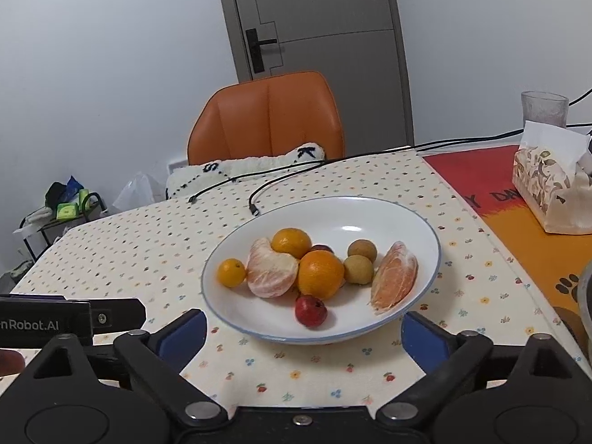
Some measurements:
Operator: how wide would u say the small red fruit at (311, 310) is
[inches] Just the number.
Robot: 1.0
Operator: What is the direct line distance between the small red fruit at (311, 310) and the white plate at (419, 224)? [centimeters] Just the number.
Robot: 12.9
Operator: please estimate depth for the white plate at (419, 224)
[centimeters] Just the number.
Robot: 29.5
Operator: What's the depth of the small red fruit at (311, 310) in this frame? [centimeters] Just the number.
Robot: 24.6
